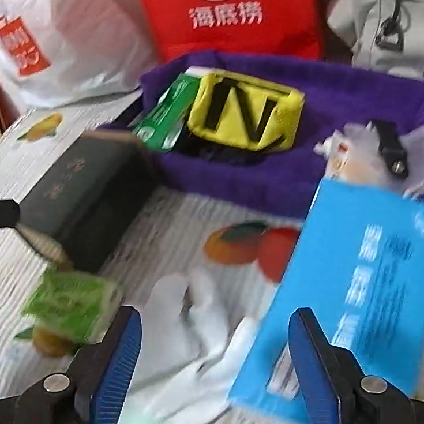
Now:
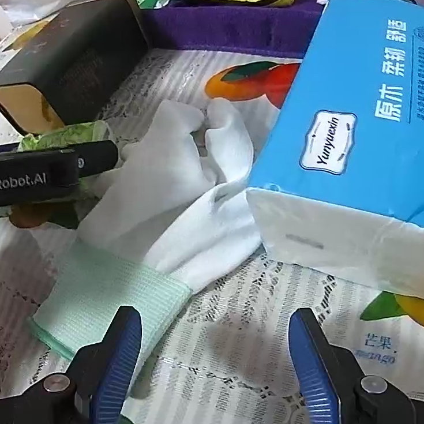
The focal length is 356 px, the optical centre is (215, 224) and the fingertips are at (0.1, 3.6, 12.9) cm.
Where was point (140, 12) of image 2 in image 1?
[149, 156]
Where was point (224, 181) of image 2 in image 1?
[205, 353]
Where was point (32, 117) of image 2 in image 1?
[51, 258]
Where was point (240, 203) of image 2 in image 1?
[218, 372]
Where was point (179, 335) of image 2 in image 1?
out of view
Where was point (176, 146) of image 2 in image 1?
[166, 326]
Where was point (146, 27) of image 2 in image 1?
[154, 168]
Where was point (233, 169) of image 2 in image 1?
[212, 345]
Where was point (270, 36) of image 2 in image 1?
[265, 199]
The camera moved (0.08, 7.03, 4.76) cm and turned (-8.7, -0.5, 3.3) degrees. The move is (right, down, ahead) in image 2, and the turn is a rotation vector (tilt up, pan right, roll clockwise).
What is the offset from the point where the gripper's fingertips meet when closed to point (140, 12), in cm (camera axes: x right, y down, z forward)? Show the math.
In image 1: (149, 156)
Lens distortion: too large to triangulate
Estimated depth: about 25.1 cm
Right of the camera: about -6.2 cm
Down from the camera: about -17.4 cm
Offset = (right, down, depth) - fingertips = (-6.2, -17.4, 25.1) - (0.1, 3.6, 12.9) = (-6.3, -21.0, 12.2) cm
Would the fingertips close on that exact spot? no
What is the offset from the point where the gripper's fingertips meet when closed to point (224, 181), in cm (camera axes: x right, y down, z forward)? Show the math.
In image 1: (205, 353)
Lens distortion: small
Corrected for the turn = (205, 353) rotated by (8.7, 0.5, -3.3) degrees = (214, 295)
Disparity in y = 295 - 181 = 114 px
Pixels from centre = 295 - 224 = 71 px
Depth = (focal length * move down - pixels from centre * move ahead) / disparity = (356 * 7.03 - 71 * 4.76) / 114 = (2502.68 - 337.96) / 114 = 2164.72 / 114 = 19.0 cm
Right of the camera = (x - centre x) * depth / focal length = (224 - 215) * 19.0 / 356 = 0.5 cm
Down from the camera = (y - centre y) * depth / focal length = (181 - 224) * 19.0 / 356 = -2.3 cm
Offset = (right, down, depth) - fingertips = (0.5, -2.3, 19.0) - (0.1, 3.6, 12.9) = (0.4, -5.9, 6.1) cm
Would the fingertips close on that exact spot? no
